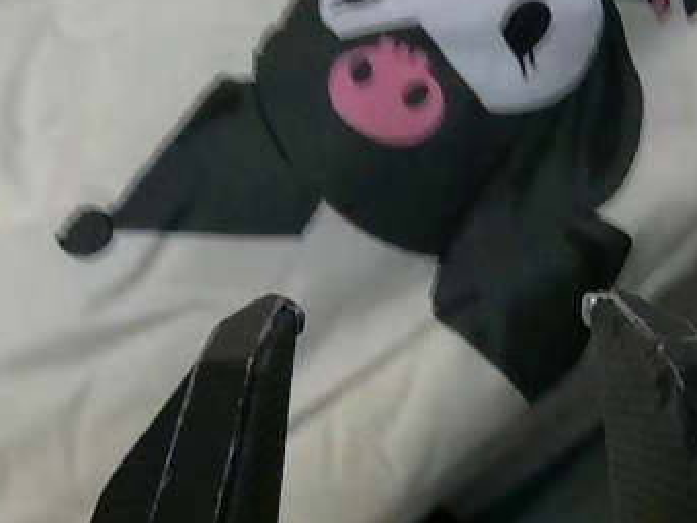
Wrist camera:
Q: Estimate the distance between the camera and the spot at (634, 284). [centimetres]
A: 30.4 centimetres
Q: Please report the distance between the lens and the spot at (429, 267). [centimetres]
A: 29.7 centimetres
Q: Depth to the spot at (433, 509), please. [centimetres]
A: 30.1 centimetres
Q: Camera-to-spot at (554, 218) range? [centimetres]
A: 30.0 centimetres
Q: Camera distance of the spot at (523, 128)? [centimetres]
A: 30.6 centimetres
